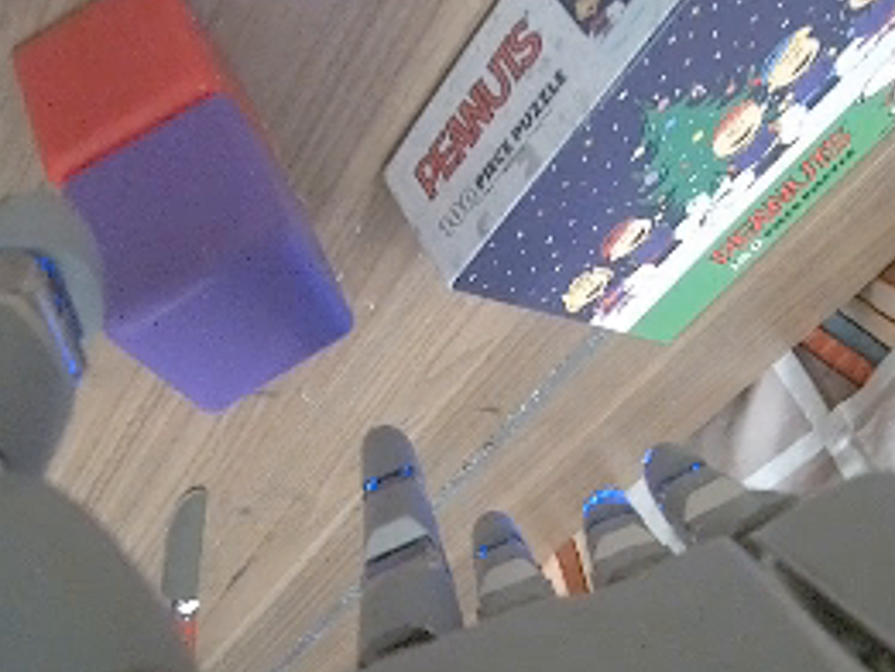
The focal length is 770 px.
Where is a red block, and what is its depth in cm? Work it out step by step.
Location: (121, 63)
Edge pixels: (28, 110), (201, 35)
Size in pixels = sqrt((201 - 28)**2 + (110 - 35)**2) = 189 px
True size ~ 4.2 cm
Depth = focal length * true size / size in pixels = 770 * 4.2 / 189 = 17.1 cm
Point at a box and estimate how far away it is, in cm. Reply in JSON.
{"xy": [714, 39], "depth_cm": 21.1}
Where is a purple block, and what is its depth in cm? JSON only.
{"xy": [221, 293], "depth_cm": 15.4}
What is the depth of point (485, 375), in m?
0.413
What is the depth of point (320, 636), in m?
0.622
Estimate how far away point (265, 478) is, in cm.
38.7
